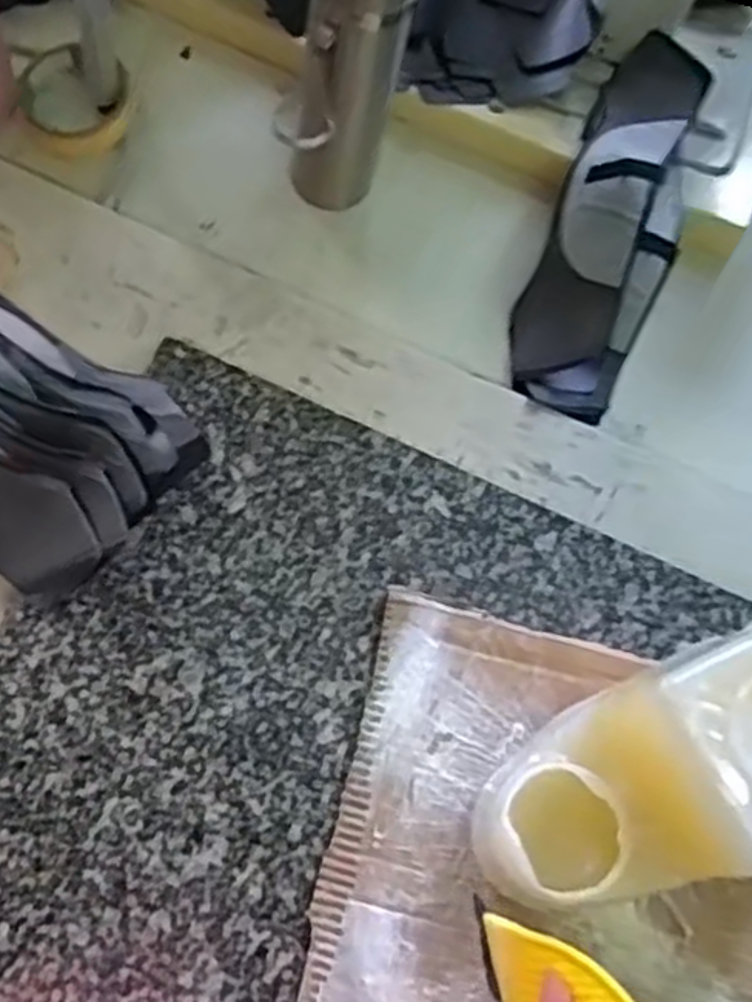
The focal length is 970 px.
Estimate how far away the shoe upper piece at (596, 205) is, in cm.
72.3
